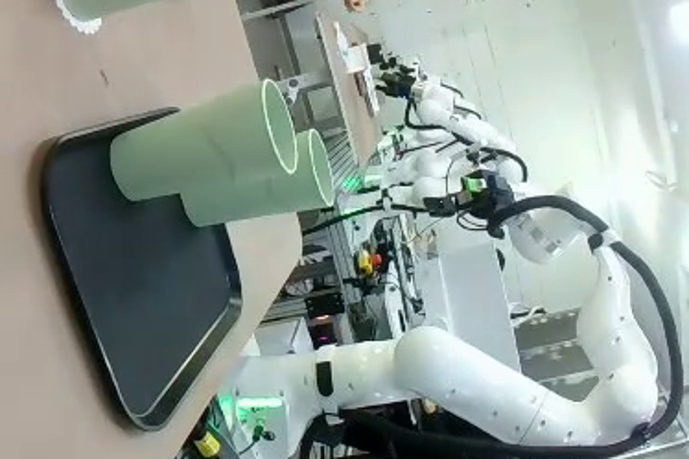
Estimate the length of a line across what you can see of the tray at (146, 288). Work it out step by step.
Physical size ≈ 26.5 cm
Edges: (99, 127), (193, 392)
Size in pixels = √((193 - 99)² + (392 - 127)²) = 281 px
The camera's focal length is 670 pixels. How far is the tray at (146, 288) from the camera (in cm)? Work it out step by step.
Depth = focal length · physical size / size in pixels = 670 · 26.5 / 281 = 63.2 cm
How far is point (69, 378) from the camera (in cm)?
48.1
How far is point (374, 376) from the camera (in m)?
1.061
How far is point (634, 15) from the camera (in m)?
3.612
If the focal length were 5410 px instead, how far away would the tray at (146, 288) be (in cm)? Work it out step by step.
Depth = focal length · physical size / size in pixels = 5410 · 26.5 / 281 = 510.2 cm
